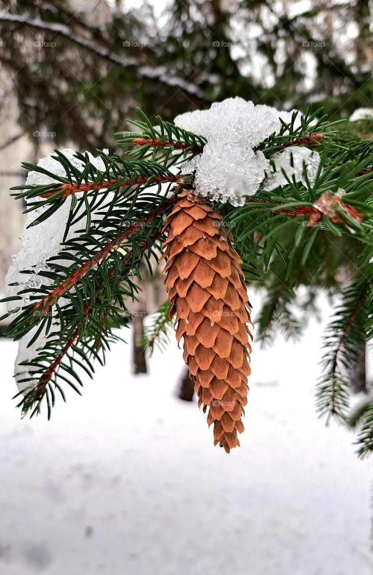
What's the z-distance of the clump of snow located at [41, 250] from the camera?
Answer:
21.5 cm
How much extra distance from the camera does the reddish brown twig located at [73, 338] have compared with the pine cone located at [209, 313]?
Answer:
4.2 cm
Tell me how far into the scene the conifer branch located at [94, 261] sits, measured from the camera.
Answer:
20.3 cm
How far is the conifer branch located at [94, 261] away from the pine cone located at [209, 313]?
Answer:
5.5 cm
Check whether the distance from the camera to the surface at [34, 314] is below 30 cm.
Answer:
Yep
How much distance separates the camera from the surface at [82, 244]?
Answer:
20.9 cm
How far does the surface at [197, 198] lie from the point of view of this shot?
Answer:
20.2 cm
